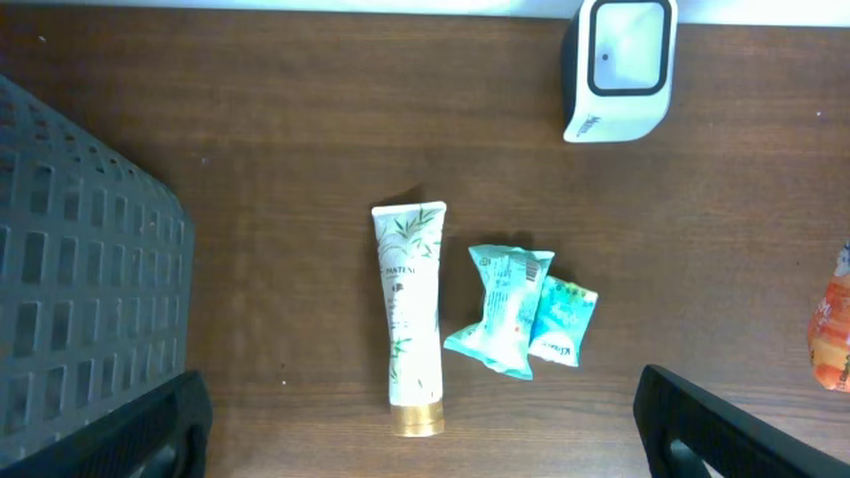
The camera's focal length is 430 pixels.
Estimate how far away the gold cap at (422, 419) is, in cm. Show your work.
Physical size ≈ 4.5 cm
Edges: (393, 422), (443, 418)
Size in pixels = √((443 − 393)² + (422 − 418)²) = 50 px
Depth = focal length × physical size ÷ size in pixels = 430 × 4.5 ÷ 50 = 38.7 cm
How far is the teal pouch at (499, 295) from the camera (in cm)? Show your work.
Physical size ≈ 11.2 cm
Edges: (487, 366), (508, 247)
Size in pixels = √((508 − 487)² + (366 − 247)²) = 121 px
Depth = focal length × physical size ÷ size in pixels = 430 × 11.2 ÷ 121 = 39.8 cm
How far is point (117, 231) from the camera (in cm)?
30.2
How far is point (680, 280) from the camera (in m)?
0.44
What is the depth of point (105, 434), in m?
0.07
